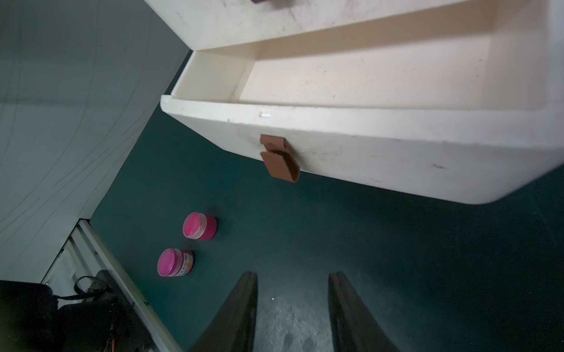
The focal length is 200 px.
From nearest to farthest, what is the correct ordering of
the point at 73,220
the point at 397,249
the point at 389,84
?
the point at 389,84
the point at 397,249
the point at 73,220

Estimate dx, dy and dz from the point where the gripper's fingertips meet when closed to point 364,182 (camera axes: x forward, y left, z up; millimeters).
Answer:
(54, -59, 44)

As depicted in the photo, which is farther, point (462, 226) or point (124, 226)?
point (124, 226)

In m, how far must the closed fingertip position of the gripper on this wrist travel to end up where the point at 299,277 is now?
0.145

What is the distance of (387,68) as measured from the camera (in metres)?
0.169

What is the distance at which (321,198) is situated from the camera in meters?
0.250

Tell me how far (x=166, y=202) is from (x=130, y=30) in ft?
1.386

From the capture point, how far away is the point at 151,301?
0.993 ft

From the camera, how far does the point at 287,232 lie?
251 mm

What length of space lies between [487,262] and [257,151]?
0.214m

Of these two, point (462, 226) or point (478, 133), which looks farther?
point (462, 226)

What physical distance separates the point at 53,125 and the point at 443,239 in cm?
71.6

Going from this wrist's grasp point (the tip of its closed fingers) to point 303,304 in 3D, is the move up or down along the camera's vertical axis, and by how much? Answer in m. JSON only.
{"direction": "down", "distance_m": 0.081}

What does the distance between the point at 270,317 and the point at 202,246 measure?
14.2 centimetres

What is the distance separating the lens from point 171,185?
0.385 meters

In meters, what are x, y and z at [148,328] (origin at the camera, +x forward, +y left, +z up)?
(0.287, 0.199, -0.211)

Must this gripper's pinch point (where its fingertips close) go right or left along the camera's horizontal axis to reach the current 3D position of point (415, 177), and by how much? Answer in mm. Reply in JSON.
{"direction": "right", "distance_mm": 77}

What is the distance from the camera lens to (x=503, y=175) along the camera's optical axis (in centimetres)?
8.8

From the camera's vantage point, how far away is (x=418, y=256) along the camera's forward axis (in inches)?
7.39

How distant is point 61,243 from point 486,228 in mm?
808

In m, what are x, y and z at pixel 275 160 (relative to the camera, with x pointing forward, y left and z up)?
(0.142, 0.007, 0.009)

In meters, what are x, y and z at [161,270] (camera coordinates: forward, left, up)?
(0.271, 0.170, -0.124)

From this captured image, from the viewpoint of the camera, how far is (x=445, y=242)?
0.599 ft

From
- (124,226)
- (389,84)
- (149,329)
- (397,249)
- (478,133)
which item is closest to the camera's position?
(478,133)

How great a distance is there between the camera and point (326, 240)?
0.228 m

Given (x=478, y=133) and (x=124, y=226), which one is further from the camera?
(x=124, y=226)

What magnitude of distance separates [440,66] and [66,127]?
682 millimetres
